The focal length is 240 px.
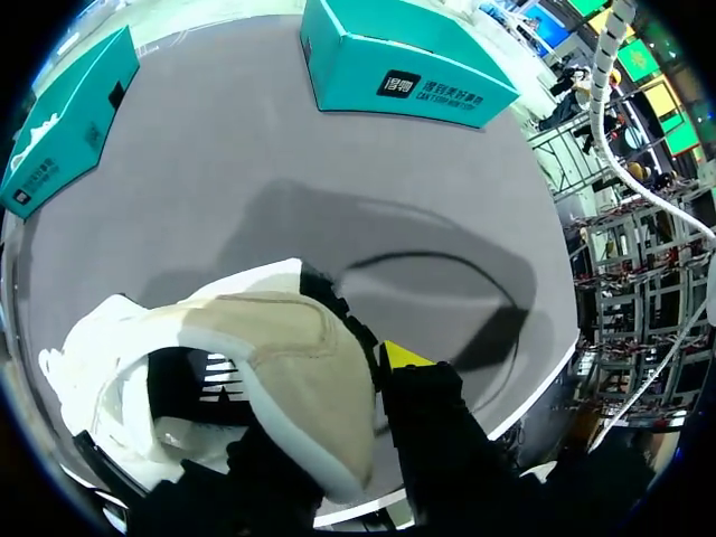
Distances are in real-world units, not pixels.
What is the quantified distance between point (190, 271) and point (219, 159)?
148 millimetres

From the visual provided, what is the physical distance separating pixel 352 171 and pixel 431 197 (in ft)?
0.41

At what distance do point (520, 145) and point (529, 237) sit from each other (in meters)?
0.28

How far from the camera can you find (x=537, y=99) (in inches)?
106.62

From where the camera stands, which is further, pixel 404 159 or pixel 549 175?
pixel 549 175

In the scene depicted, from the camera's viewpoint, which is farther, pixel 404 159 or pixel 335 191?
pixel 404 159

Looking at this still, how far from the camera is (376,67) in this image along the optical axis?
24.1cm

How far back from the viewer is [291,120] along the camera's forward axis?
0.962ft

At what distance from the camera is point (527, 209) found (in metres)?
0.44

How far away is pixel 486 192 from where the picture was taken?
0.39 meters

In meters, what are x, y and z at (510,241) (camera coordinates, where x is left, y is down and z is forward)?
(-0.283, -0.031, 0.391)

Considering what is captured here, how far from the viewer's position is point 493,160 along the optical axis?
0.42 metres

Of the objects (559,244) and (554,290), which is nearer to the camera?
(554,290)

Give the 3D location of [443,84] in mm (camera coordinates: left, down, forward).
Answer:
(-127, -273, 285)

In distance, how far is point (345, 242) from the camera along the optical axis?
0.29 m

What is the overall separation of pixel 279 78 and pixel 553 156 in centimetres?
352.1

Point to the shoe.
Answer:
(225, 358)

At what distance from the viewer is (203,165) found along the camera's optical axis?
24.3 cm
